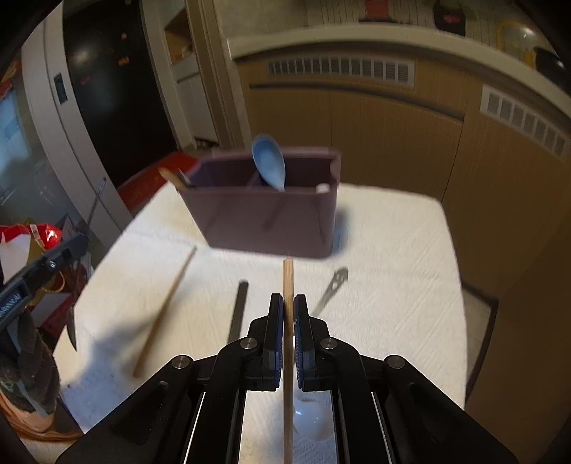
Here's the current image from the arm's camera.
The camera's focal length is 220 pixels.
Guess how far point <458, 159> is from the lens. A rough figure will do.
17 in.

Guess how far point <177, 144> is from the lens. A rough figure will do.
79 in.

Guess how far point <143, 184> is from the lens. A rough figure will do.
67 in.

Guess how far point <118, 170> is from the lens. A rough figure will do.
67 in.

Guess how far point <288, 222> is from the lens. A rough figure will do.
9 in.

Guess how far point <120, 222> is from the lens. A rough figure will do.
32 in.

